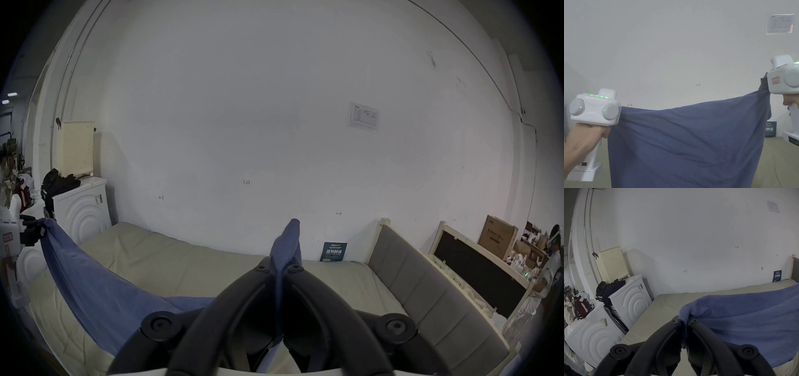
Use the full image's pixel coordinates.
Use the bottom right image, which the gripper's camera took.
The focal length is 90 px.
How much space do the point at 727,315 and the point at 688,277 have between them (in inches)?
37.61

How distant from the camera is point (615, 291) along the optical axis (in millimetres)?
742

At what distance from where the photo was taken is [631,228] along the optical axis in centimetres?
97.0

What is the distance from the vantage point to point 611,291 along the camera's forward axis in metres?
0.72

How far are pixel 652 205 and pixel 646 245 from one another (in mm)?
542

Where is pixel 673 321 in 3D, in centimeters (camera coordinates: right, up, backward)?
(-0.9, -4.6, -9.6)

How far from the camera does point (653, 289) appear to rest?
131.4 centimetres

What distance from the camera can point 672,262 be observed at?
3.414 feet

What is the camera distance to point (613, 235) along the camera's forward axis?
106.4 centimetres

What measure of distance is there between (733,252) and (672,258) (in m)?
0.71

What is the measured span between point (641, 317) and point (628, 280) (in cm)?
50.6

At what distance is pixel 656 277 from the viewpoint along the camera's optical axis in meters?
1.20

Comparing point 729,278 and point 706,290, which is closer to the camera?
point 729,278

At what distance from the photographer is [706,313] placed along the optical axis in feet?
0.40

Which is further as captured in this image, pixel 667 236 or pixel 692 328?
pixel 667 236

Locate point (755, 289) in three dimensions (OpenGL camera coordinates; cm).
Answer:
(82.7, -9.1, -75.1)

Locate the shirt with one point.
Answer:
(760, 319)

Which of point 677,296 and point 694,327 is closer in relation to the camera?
point 694,327
